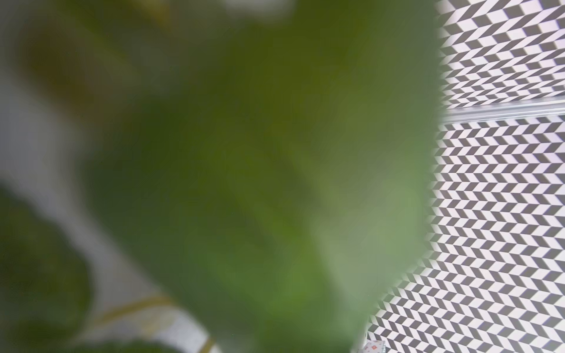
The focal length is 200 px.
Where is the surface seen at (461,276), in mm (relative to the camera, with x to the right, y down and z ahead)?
(488, 254, 563)

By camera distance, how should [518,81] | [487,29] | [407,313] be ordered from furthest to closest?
[407,313] → [518,81] → [487,29]

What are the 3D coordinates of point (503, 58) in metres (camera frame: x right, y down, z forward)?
(0.418, -0.228, 0.387)

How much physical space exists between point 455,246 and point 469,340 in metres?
0.237

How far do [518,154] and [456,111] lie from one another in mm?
180

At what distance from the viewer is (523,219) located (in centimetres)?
50.5

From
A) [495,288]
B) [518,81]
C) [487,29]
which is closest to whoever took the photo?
[487,29]

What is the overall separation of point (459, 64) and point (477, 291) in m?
0.553

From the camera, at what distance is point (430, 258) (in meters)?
0.602

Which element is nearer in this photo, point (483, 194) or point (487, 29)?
point (487, 29)

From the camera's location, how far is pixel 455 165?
1.920 feet

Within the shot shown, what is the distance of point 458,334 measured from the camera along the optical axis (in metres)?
0.557

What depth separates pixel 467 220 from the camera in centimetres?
56.2

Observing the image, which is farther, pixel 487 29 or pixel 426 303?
pixel 426 303

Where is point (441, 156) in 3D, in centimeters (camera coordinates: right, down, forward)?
(46.2, -7.1, 60.3)

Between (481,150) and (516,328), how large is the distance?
43.4 centimetres

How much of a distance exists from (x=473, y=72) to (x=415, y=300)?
23.74 inches

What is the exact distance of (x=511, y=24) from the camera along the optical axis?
327mm

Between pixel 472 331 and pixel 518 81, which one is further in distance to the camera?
pixel 472 331

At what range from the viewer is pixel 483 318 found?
1.743 feet

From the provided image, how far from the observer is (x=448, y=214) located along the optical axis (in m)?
0.587

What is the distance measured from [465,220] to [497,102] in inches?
12.17

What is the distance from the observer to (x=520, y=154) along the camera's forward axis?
1.698 ft
